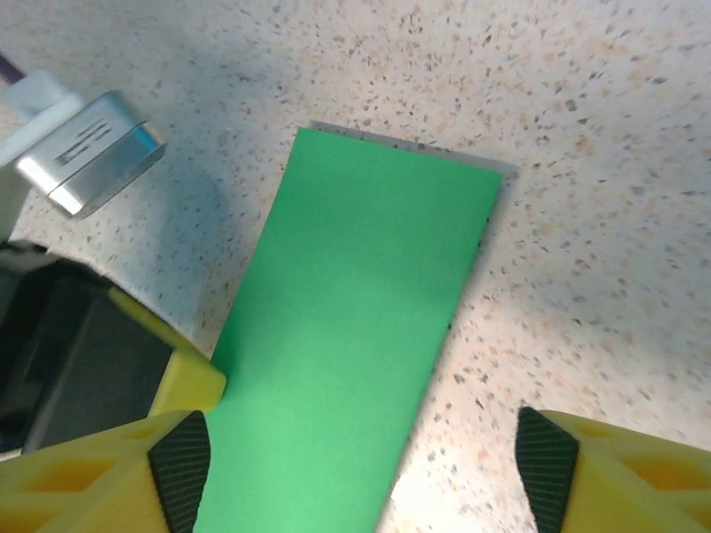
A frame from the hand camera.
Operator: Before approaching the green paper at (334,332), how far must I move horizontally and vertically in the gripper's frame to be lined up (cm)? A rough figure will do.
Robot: 1 to the left, 4 down
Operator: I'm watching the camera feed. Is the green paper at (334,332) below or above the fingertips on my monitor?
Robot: Above.
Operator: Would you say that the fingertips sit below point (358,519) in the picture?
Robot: No.
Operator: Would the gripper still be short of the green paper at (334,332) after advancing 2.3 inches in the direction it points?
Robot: Yes.
